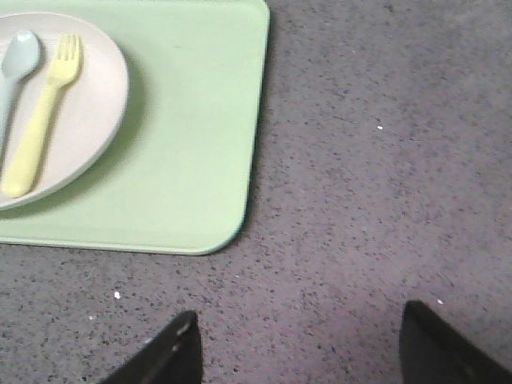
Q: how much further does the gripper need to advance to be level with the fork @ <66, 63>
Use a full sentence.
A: Projected onto the approach axis, the distance from the fingertips to the fork @ <66, 63> comes to 32.4 centimetres.
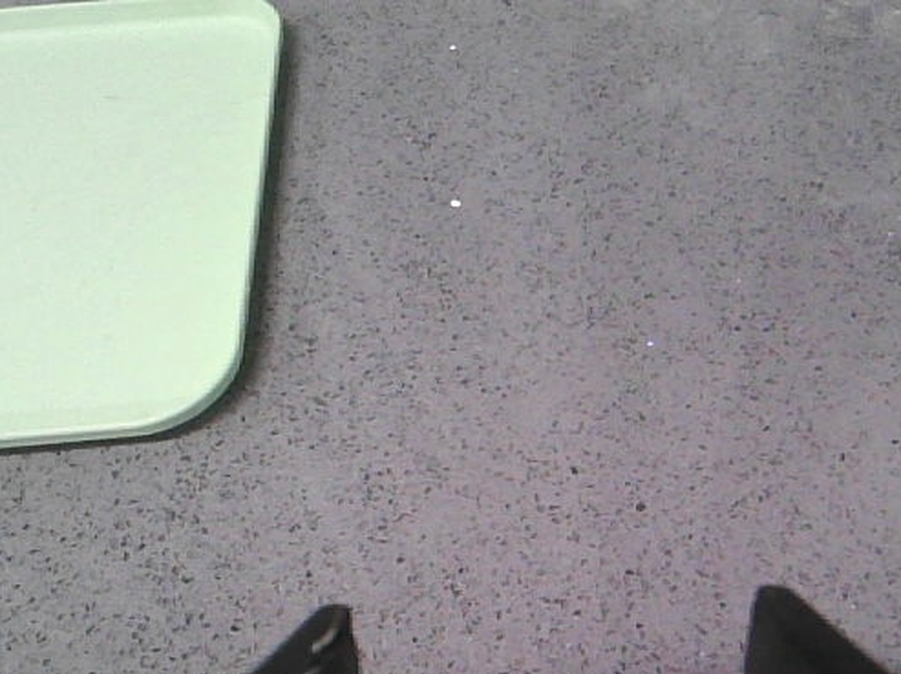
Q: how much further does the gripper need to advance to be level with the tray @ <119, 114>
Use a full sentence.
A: Projected onto the approach axis, the distance from the fingertips to the tray @ <119, 114> comes to 35.0 centimetres.
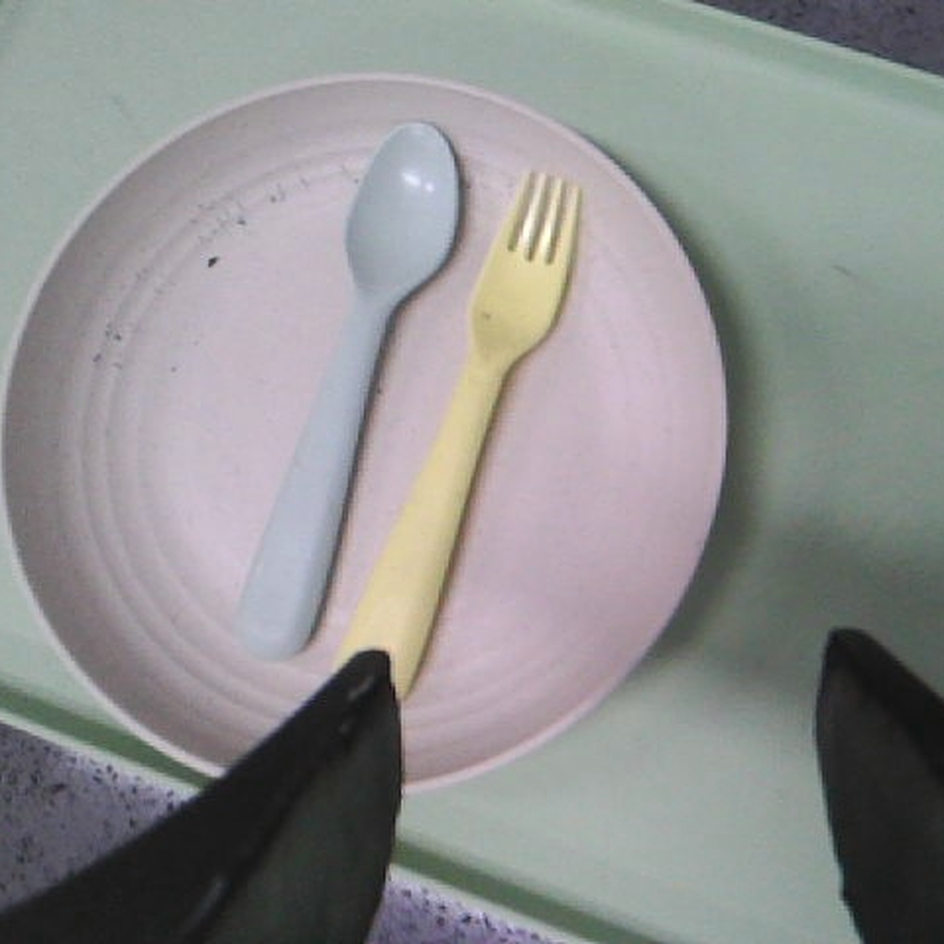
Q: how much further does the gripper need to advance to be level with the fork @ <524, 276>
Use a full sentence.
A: Projected onto the approach axis, the distance from the fingertips to the fork @ <524, 276> comes to 18.8 centimetres.
